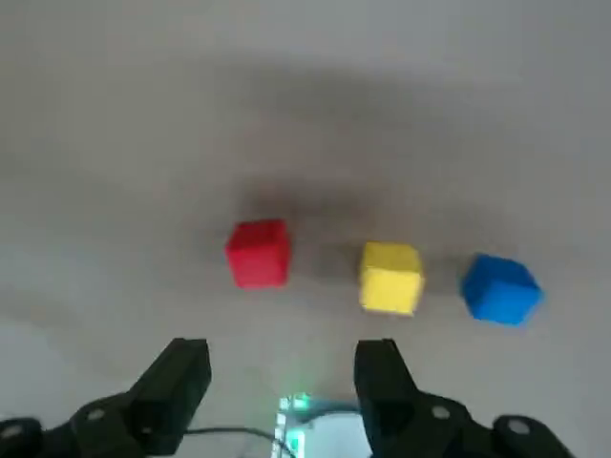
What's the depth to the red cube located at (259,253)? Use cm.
Somewhere near 33.6cm.
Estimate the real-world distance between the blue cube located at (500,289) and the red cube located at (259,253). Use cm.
Roughly 22.7cm in a straight line.
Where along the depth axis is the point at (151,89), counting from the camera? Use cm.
I'd estimate 31.7cm.
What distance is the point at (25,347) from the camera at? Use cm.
Looks like 51.8cm.
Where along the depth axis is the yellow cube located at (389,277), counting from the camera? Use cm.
Roughly 34.2cm.
